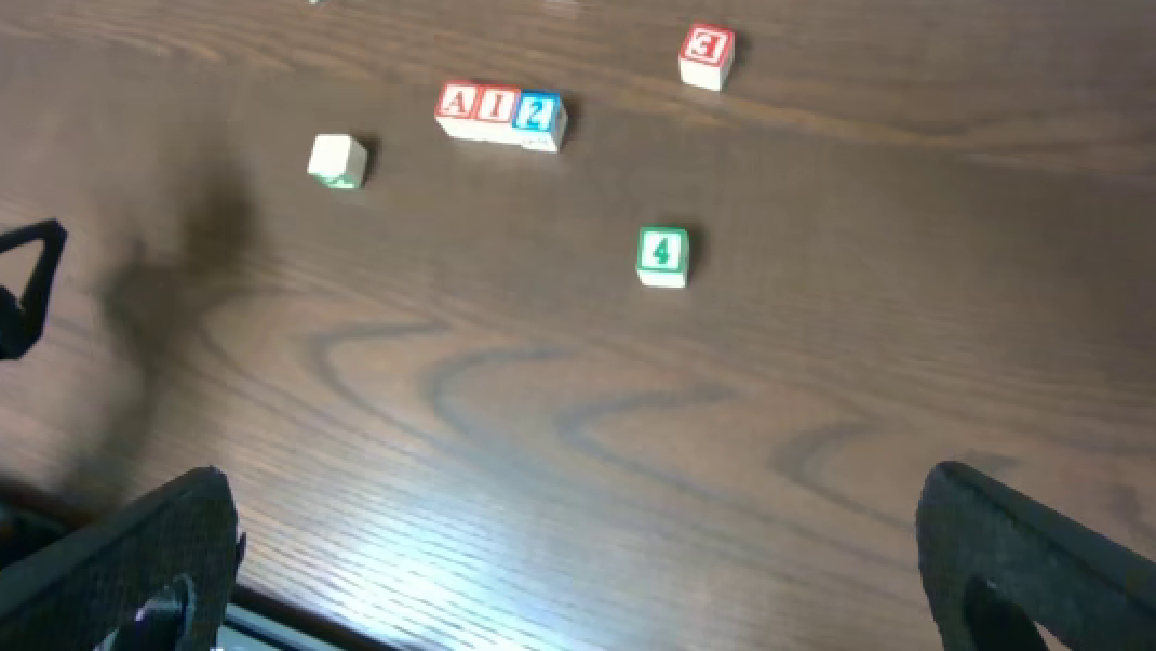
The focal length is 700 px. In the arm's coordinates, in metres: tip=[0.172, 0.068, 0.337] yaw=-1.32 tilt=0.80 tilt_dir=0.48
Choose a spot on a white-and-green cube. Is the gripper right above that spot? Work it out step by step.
White-and-green cube: pixel (662, 264)
Where the gripper would land: (700, 515)
Offset right in the image ~ -0.013 m
Offset up in the image ~ 0.147 m
Image right, in the arm's axes = (cos(yaw), sin(yaw)) = (cos(-1.32), sin(-1.32)) = (0.248, -0.969)
Image up, in the arm's axes = (-sin(yaw), cos(yaw)) = (0.969, 0.248)
Move = offset right * image right + offset up * image up = -0.013 * (0.248, -0.969) + 0.147 * (0.969, 0.248) = (0.139, 0.049) m
New position = tip + move = (0.172, 0.068) + (0.139, 0.049) = (0.311, 0.117) m
Distance to move = sqrt(0.139**2 + 0.049**2) = 0.147 m
Lined up (within 0.02 m)? 0.147 >= 0.02, so no
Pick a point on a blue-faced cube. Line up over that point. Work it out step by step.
Blue-faced cube: pixel (541, 115)
Where the gripper would land: (700, 515)
Offset right in the image ~ -0.092 m
Offset up in the image ~ 0.262 m
Image right, in the arm's axes = (cos(yaw), sin(yaw)) = (cos(-1.32), sin(-1.32)) = (0.248, -0.969)
Image up, in the arm's axes = (-sin(yaw), cos(yaw)) = (0.969, 0.248)
Move = offset right * image right + offset up * image up = -0.092 * (0.248, -0.969) + 0.262 * (0.969, 0.248) = (0.231, 0.154) m
New position = tip + move = (0.172, 0.068) + (0.231, 0.154) = (0.403, 0.222) m
Distance to move = sqrt(0.231**2 + 0.154**2) = 0.278 m
Lined up before the move (within 0.02 m)? 0.278 >= 0.02, so no
